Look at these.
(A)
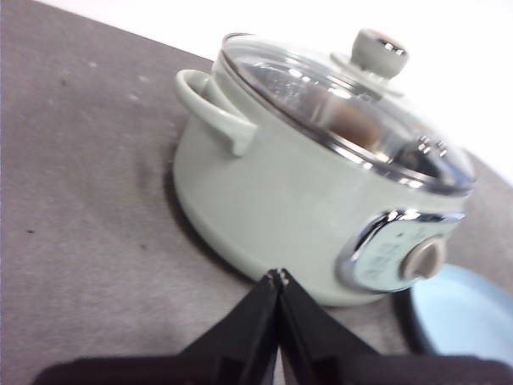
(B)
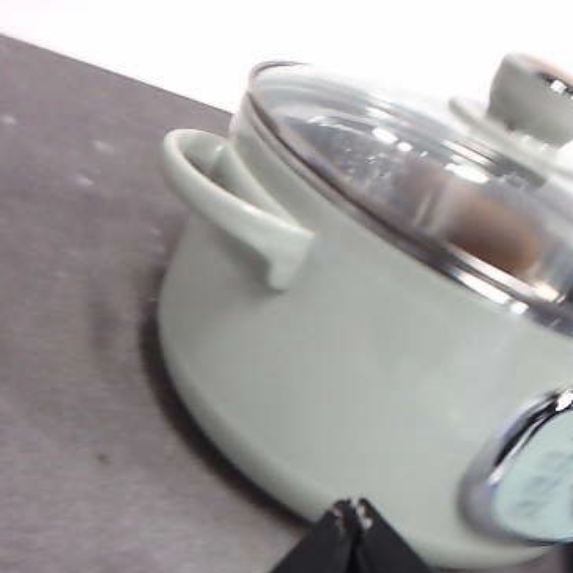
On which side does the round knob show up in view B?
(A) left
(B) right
(B) right
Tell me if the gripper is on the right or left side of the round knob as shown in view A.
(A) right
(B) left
(B) left
